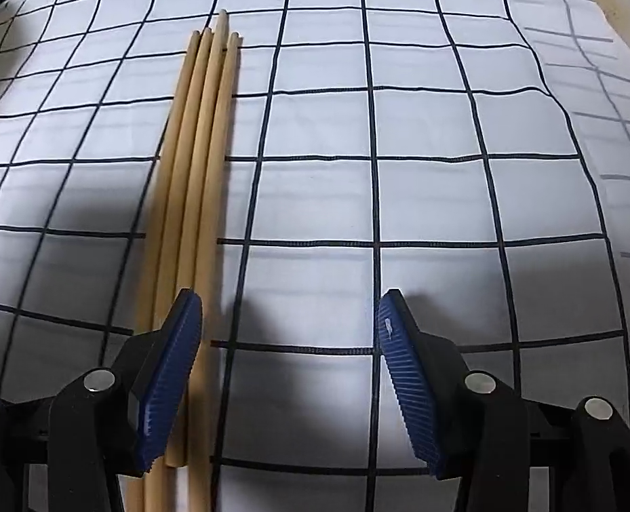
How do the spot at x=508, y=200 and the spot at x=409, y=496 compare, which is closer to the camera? spot at x=409, y=496
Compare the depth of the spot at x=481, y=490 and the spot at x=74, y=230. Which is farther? spot at x=74, y=230
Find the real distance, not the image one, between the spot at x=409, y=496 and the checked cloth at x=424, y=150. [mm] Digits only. 129
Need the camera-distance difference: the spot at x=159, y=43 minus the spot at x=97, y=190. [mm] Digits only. 47
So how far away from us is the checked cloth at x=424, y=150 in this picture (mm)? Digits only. 164
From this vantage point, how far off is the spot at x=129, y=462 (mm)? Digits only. 65
